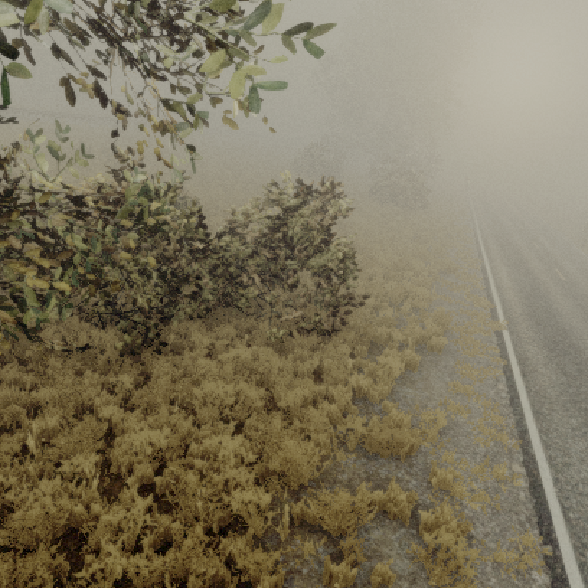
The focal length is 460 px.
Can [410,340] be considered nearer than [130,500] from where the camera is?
No

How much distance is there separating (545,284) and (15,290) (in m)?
19.5

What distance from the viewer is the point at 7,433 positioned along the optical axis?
6.96 meters

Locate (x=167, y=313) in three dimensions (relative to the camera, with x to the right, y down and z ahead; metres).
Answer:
(-2.64, 0.41, 10.06)

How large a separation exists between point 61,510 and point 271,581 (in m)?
2.42

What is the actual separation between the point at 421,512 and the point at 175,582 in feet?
10.3

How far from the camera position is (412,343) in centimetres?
1176

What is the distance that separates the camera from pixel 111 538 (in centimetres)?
522

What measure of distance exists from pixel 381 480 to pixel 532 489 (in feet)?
8.45

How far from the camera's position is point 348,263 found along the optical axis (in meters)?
9.83

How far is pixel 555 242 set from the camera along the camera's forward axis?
31.5 m

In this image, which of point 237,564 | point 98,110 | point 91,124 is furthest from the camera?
point 98,110

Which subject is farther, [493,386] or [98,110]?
[98,110]

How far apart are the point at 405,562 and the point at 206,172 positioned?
28.2 meters

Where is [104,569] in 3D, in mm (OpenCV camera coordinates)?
(-1994, 2939, 5091)

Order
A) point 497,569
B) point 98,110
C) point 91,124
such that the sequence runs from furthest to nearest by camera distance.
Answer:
1. point 98,110
2. point 91,124
3. point 497,569

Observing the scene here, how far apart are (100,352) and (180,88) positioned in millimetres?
5391

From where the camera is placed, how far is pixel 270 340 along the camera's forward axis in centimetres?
1032

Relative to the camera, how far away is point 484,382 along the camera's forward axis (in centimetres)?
1048

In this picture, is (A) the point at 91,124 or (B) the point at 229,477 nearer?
(B) the point at 229,477

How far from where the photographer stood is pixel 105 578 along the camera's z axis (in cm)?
507

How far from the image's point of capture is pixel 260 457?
7.29 meters

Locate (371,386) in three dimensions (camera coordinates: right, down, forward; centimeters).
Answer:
(156, 185, 907)
